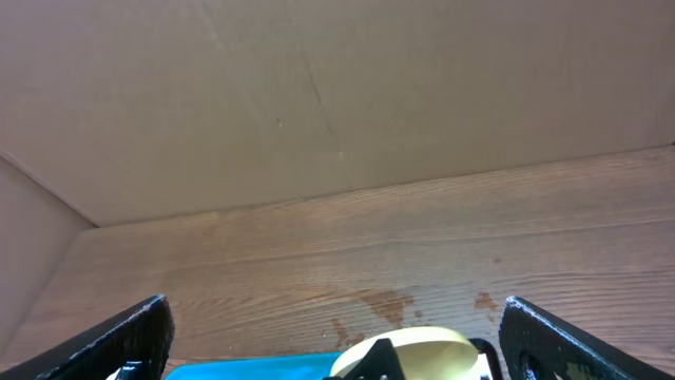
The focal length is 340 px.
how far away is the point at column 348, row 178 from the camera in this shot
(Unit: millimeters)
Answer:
about 823 mm
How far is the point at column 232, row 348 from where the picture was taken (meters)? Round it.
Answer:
about 0.67 m
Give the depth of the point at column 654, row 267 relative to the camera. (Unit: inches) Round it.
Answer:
about 22 in
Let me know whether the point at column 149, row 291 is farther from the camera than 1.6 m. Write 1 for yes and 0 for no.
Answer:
0
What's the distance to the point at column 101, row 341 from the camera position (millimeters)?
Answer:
about 68 mm
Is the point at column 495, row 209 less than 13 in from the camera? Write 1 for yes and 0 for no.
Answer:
0
